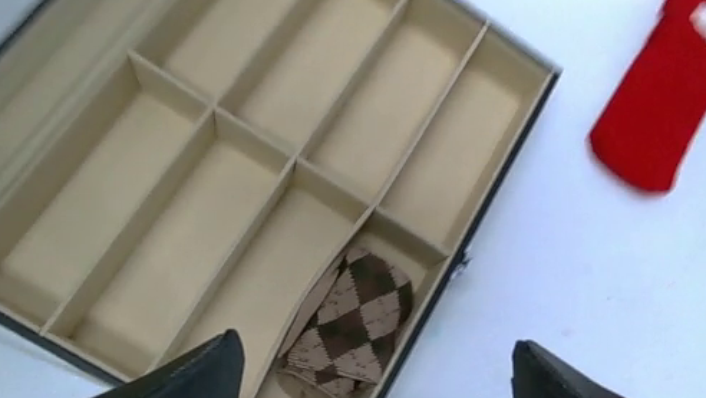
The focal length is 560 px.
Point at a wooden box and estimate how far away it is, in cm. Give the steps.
Pixel: (217, 109)
Endpoints: (13, 34), (449, 279)
Span in pixels = sqrt((449 - 13)^2 + (279 - 34)^2) = 500 px
Physical span: about 28.4 cm
Depth = focal length * physical span / span in pixels = 560 * 28.4 / 500 = 31.8 cm
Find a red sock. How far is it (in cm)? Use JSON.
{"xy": [645, 131], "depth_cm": 47.1}
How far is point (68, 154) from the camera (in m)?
0.335
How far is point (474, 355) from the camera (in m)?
0.408
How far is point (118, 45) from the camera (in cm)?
33.6
